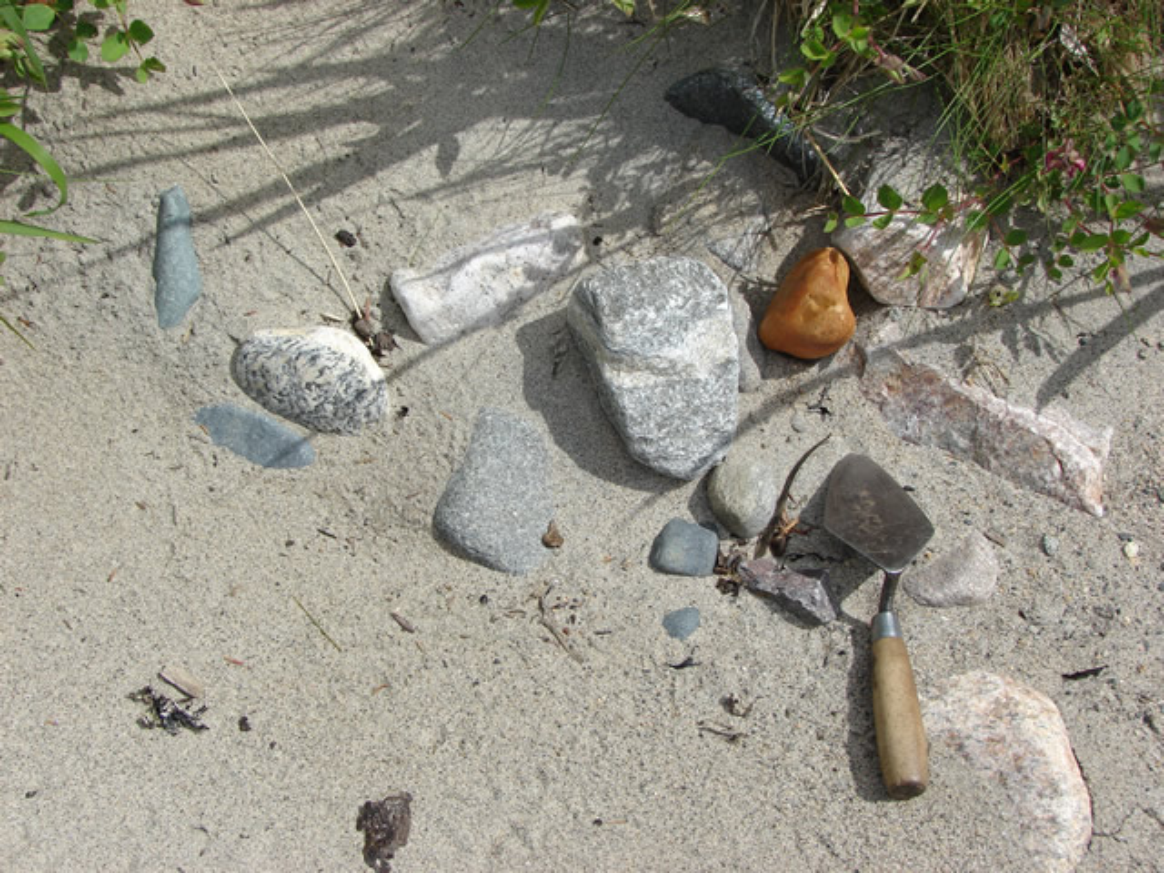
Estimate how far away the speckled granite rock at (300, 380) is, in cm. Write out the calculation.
Edges: (233, 379), (386, 379)
Physical size ≈ 10.8 cm
Size in pixels = 386 - 233 = 153 px
Focal length ≈ 1210 px
Distance from the camera = focal length × physical size / size in pixels = 1210 × 10.8 / 153 = 85.4 cm
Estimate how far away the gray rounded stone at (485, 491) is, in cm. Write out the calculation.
Edges: (493, 408), (493, 570)
Physical size ≈ 11.5 cm
Size in pixels = 570 - 408 = 162 px
Distance from the camera = focal length × physical size / size in pixels = 1210 × 11.5 / 162 = 85.9 cm
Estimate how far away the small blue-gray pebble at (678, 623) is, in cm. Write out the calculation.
Edges: (662, 622), (700, 622)
Physical size ≈ 2.7 cm
Size in pixels = 700 - 662 = 38 px
Distance from the camera = focal length × physical size / size in pixels = 1210 × 2.7 / 38 = 86.0 cm
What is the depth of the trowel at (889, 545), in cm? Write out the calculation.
Edges: (848, 454), (926, 788)
Physical size ≈ 24.0 cm
Size in pixels = √((926 - 848)² + (788 - 454)²) = 343 px
Distance from the camera = focal length × physical size / size in pixels = 1210 × 24.0 / 343 = 84.7 cm
